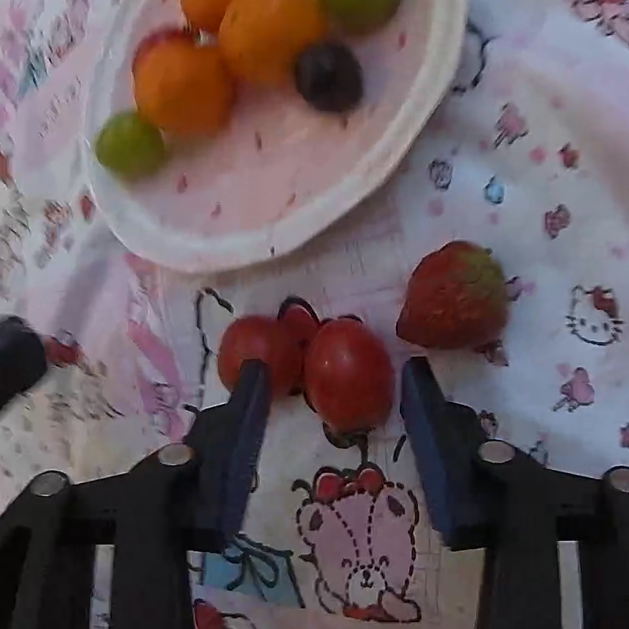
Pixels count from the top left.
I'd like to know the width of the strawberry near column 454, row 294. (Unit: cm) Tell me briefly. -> The strawberry near column 454, row 294 measures 2.9 cm across.
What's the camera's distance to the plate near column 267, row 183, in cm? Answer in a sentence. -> Relative to the camera, the plate near column 267, row 183 sits at a depth of 17.1 cm.
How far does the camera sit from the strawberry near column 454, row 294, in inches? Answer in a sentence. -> The camera is separated from the strawberry near column 454, row 294 by 4.4 in.
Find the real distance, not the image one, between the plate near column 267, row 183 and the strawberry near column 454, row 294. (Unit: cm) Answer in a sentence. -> The real-world distance between the plate near column 267, row 183 and the strawberry near column 454, row 294 is approximately 9.2 cm.
